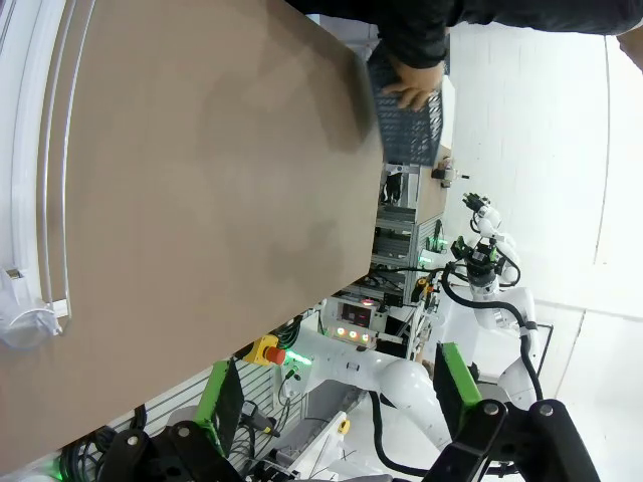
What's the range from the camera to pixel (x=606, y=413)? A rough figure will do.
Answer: 338 centimetres
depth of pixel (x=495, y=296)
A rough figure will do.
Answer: 95 centimetres
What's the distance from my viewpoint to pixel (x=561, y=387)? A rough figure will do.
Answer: 381 centimetres
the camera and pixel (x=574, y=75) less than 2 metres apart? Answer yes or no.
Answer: no
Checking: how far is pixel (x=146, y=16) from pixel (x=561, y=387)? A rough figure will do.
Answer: 511 centimetres
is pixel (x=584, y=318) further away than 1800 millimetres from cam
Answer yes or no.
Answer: yes
